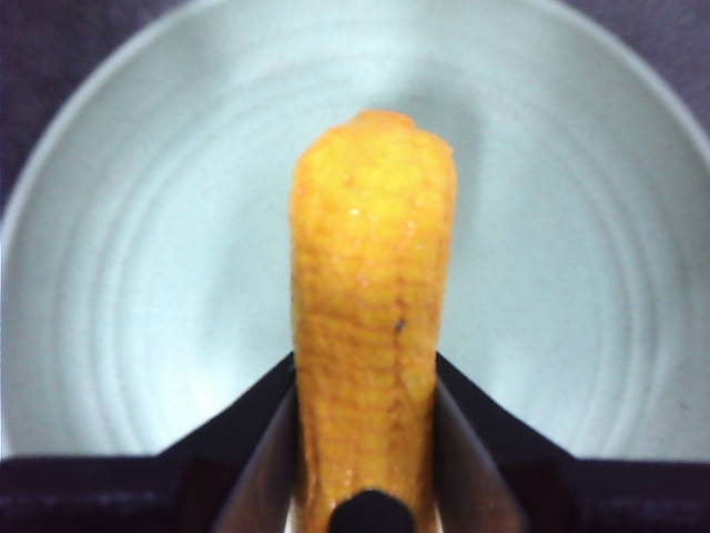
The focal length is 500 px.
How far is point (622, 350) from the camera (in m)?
0.150
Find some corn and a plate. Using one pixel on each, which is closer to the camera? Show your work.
Corn: pixel (372, 289), depth ≈ 9.1 cm
Plate: pixel (134, 245), depth ≈ 14.6 cm
Comparison: 9.1 < 14.6
Closer: corn
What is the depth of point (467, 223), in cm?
15.0
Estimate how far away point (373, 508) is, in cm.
8.3
